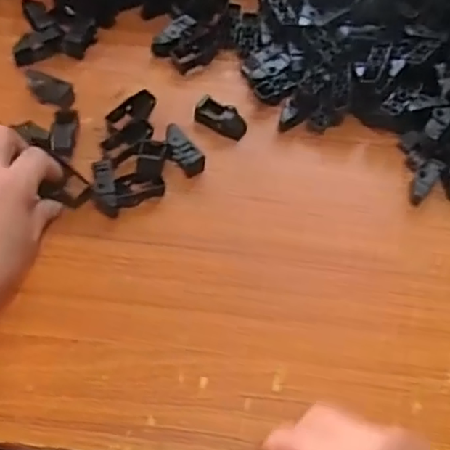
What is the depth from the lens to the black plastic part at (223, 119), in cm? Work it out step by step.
Opposite edges: (196, 105), (246, 132)
Real size across the view ≈ 5.4 cm
Apparent size = √((246 - 196)² + (132 - 105)²) = 57 px
Focal length ≈ 580 px
Distance from the camera = focal length × real size / apparent size = 580 × 5.4 / 57 = 54.9 cm
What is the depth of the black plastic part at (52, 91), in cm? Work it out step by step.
Opposite edges: (25, 77), (75, 98)
Real size across the view ≈ 5.1 cm
Apparent size = √((75 - 25)² + (98 - 77)²) = 54 px
Distance from the camera = focal length × real size / apparent size = 580 × 5.1 / 54 = 54.8 cm
